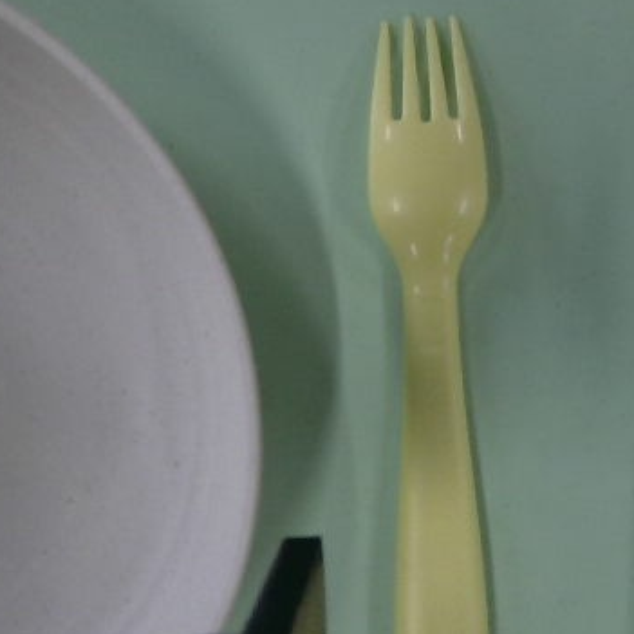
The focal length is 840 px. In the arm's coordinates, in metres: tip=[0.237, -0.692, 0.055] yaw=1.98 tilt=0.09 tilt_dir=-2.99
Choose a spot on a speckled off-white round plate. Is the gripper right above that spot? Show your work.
Speckled off-white round plate: pixel (62, 427)
Going straight down, the gripper lands at: (488, 507)
Error right in the image ~ -0.100 m
Error up in the image ~ 0.023 m
Image right, in the arm's axes = (cos(yaw), sin(yaw)) = (cos(1.98), sin(1.98)) = (-0.398, 0.917)
Image up, in the arm's axes = (-sin(yaw), cos(yaw)) = (-0.917, -0.398)
Move = error right * image right + error up * image up = -0.100 * (-0.398, 0.917) + 0.023 * (-0.917, -0.398) = (0.019, -0.101) m
Goal = tip + move = (0.237, -0.692) + (0.019, -0.101) = (0.256, -0.793) m
Distance to move = sqrt(0.019**2 + (-0.101)**2) = 0.103 m
Lined up (within 0.02 m)? 0.103 >= 0.02, so no
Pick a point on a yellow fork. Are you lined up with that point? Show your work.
Yellow fork: pixel (427, 161)
Going straight down, the gripper lands at: (488, 507)
Error right in the image ~ -0.013 m
Error up in the image ~ 0.083 m
Image right, in the arm's axes = (cos(yaw), sin(yaw)) = (cos(1.98), sin(1.98)) = (-0.398, 0.917)
Image up, in the arm's axes = (-sin(yaw), cos(yaw)) = (-0.917, -0.398)
Move = error right * image right + error up * image up = -0.013 * (-0.398, 0.917) + 0.083 * (-0.917, -0.398) = (-0.071, -0.045) m
Goal = tip + move = (0.237, -0.692) + (-0.071, -0.045) = (0.166, -0.737) m
Distance to move = sqrt((-0.071)**2 + (-0.045)**2) = 0.084 m
Lined up (within 0.02 m)? 0.084 >= 0.02, so no
